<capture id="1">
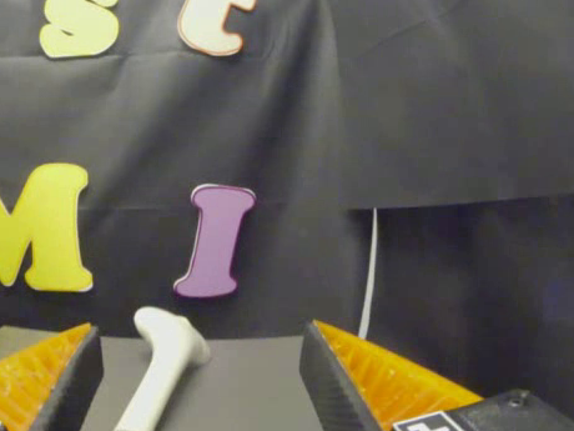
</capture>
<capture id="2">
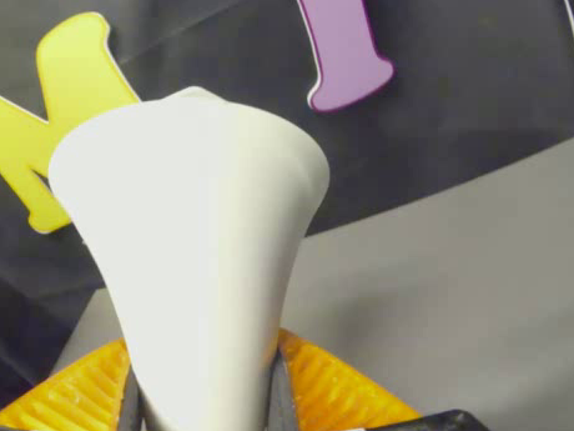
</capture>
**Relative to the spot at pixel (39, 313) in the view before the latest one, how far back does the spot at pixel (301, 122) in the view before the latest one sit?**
19.0 centimetres farther.

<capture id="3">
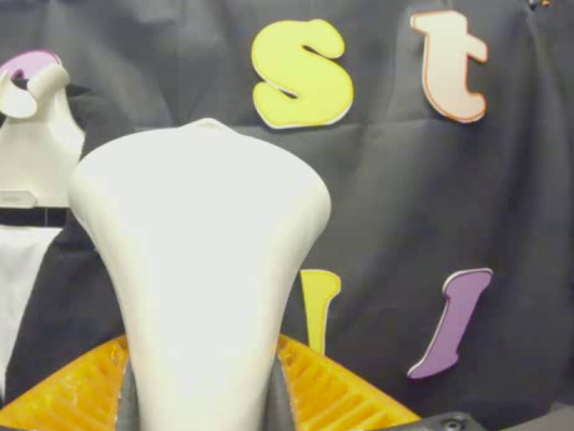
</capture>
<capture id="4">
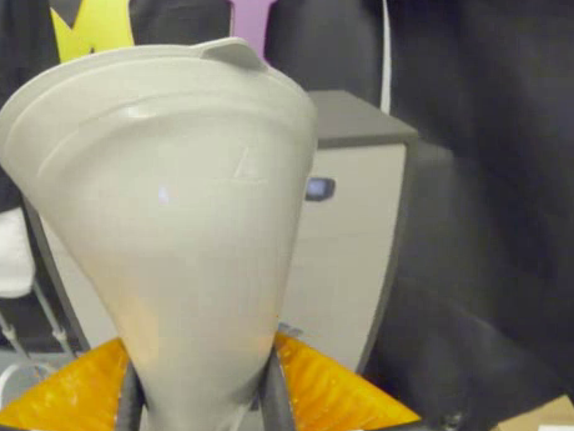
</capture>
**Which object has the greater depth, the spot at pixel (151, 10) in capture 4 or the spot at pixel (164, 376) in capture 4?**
I'd go with the spot at pixel (151, 10) in capture 4.

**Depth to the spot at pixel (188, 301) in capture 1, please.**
Roughly 94.2 centimetres.

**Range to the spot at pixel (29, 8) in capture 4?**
Depth: 44.2 centimetres.

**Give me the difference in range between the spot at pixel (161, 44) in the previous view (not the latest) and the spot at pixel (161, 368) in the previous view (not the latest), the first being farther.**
Roughly 59.3 centimetres.

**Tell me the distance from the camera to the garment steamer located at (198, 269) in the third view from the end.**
Somewhere near 12.1 centimetres.

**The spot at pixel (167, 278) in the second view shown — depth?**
Depth: 11.8 centimetres.

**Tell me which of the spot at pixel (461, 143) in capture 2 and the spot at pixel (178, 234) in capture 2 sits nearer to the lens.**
That would be the spot at pixel (178, 234) in capture 2.

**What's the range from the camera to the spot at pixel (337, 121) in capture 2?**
It's roughly 65.9 centimetres from the lens.

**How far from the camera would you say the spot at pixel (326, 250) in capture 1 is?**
The camera is 101.2 centimetres from the spot at pixel (326, 250) in capture 1.

